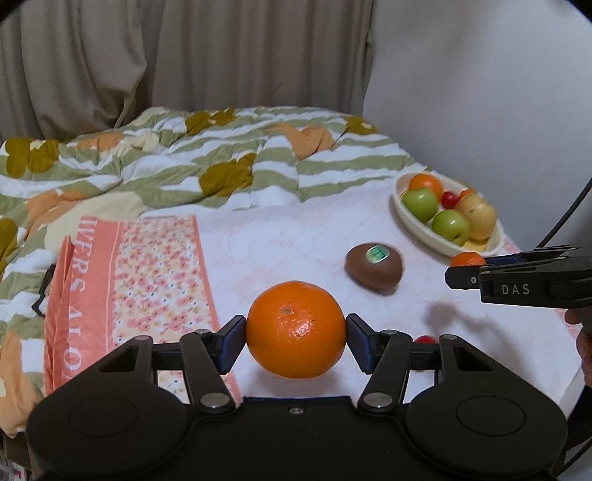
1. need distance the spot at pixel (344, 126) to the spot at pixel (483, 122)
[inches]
21.9
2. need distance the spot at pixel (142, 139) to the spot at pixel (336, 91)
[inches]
41.7
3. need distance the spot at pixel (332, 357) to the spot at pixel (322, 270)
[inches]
6.7
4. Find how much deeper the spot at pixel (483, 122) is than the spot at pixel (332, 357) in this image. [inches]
23.3
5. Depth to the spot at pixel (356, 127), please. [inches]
41.3
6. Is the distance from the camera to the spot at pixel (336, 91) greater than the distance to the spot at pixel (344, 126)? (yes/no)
yes
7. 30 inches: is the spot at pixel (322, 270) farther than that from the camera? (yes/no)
no
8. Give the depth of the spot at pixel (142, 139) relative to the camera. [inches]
31.9
